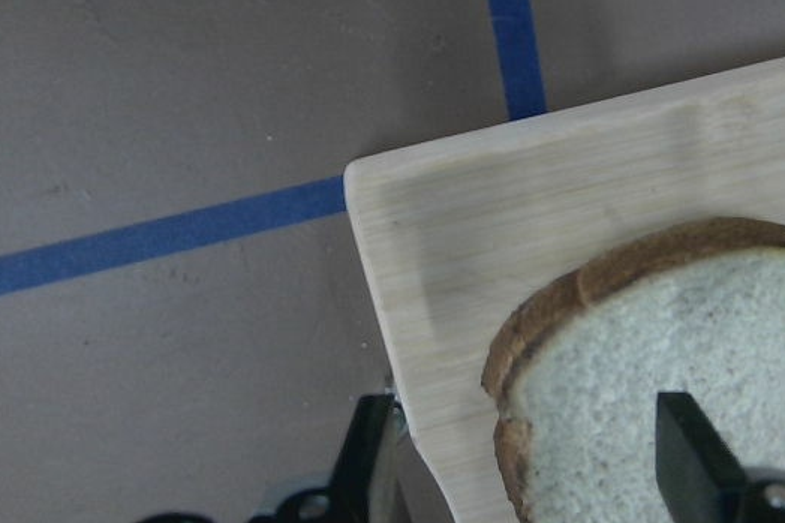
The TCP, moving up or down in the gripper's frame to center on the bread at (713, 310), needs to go 23 mm up.
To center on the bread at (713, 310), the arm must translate right.
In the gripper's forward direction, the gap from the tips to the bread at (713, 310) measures 16 mm.
